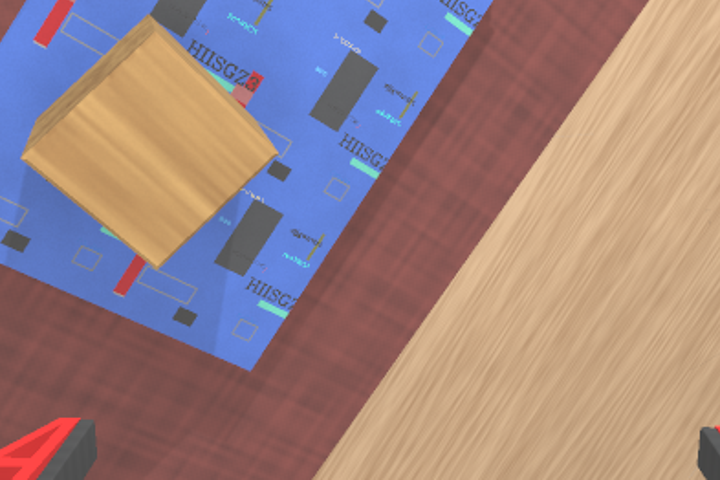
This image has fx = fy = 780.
Query: Determine whether the book is positioned to the right of the gripper in the frame. (yes/no)
Result: No
Query: what sideways move puts the gripper in line with the block, in m? Leave out the unit. Positive means right.
Result: -0.073
Query: Can you see if the spot at pixel (676, 162) is left of the fingertips? (yes/no)
Result: No
Query: What's the image-vertical offset of the book from the gripper's line in the wrist camera, in m? Leave out the unit. Positive means down.
Result: -0.046
Query: Can you confirm the jaws are lined up with the spot at pixel (605, 52) to within 0.04m? (yes/no)
Result: No
Query: Still short of the spot at pixel (605, 52) after the jaws advance 0.2m straight ahead? (yes/no)
Result: Yes
Query: In the gripper's own coordinates, how far up or down is the block from its approach axis, in m? Leave out the unit. Use signs: + is down.
Result: -0.009
Query: how far ahead along the gripper direction is the spot at pixel (676, 162)
Report lengths in m. Leave out the unit.
Result: 0.300
